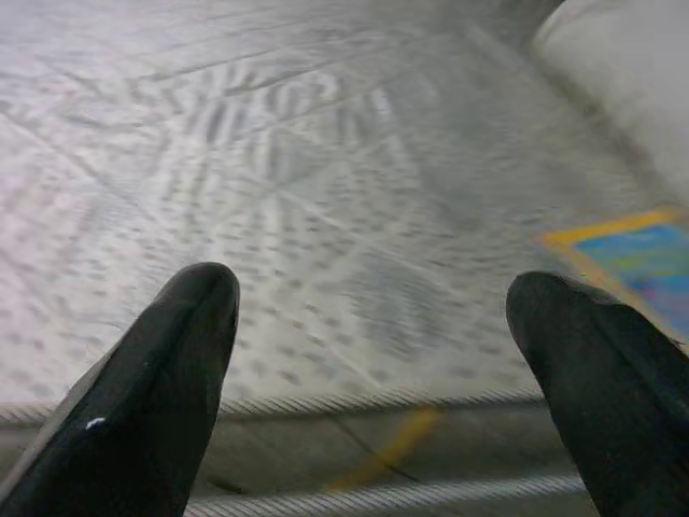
the spot at pixel <56, 22>/the spot at pixel <498, 359> closer to camera: spot at pixel <498, 359>
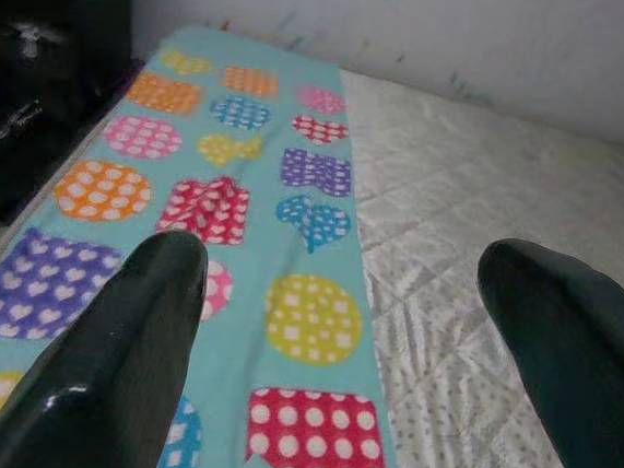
the spot at pixel <112, 57>/the spot at pixel <371, 275> closer to camera: spot at pixel <371, 275>
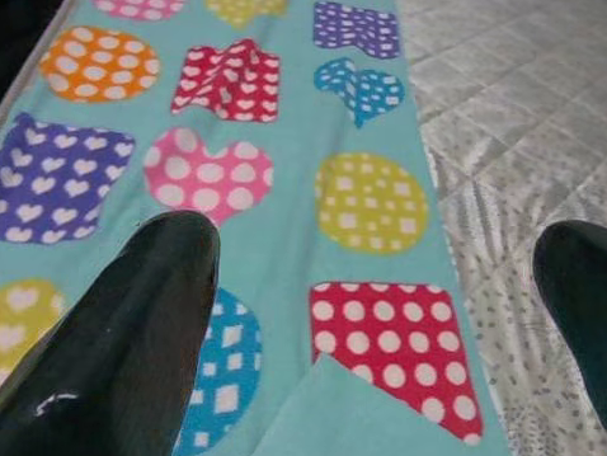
the spot at pixel <206, 123>/the spot at pixel <365, 426> closer to camera: spot at pixel <365, 426>
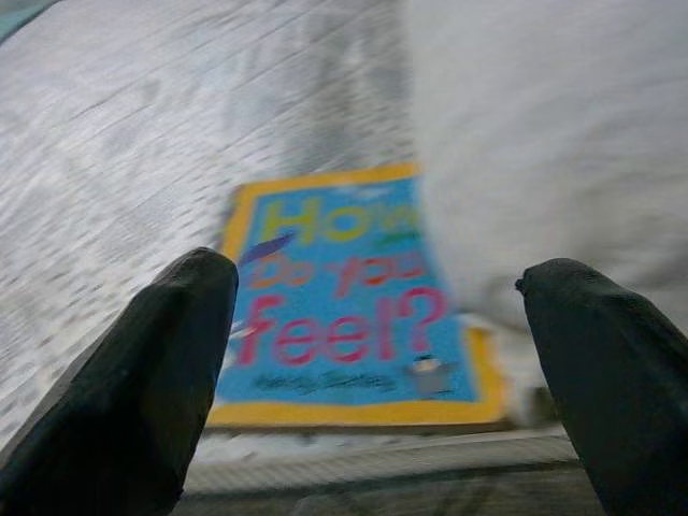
the spot at pixel <157, 101>/the spot at pixel <354, 296> closer to camera: spot at pixel <354, 296>
